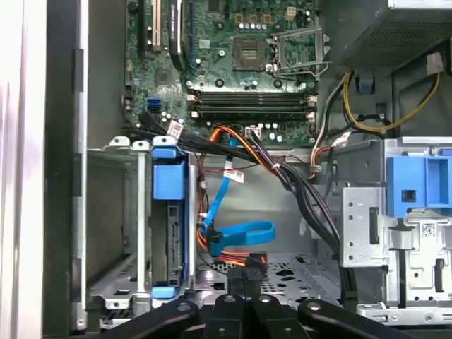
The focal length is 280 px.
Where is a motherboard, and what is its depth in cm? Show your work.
Pixel: (236, 63)
Endpoints: (126, 73), (320, 73)
Size in pixels = 320 - 126 = 194 px
Real size ≈ 24.6 cm
Depth = focal length × real size / size in pixels = 280 × 24.6 / 194 = 35.5 cm
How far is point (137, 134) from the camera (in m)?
0.307
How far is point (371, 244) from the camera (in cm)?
21.1
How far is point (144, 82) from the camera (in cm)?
35.5
